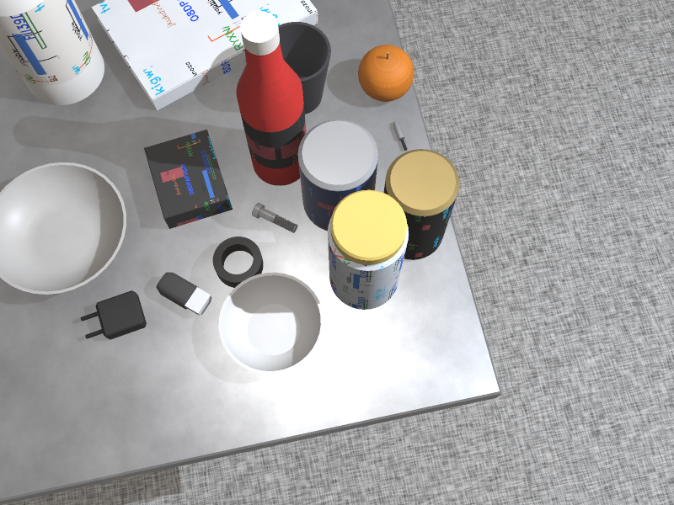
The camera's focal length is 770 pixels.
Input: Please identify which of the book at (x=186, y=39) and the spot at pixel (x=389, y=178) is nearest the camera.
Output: the spot at pixel (x=389, y=178)
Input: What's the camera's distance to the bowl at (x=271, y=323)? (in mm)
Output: 763 mm
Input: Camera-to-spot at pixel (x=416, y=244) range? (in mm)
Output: 744 mm
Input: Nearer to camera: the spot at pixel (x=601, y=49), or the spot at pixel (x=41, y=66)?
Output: the spot at pixel (x=41, y=66)
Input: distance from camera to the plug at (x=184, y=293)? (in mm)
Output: 758 mm
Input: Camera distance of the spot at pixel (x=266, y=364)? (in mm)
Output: 740 mm
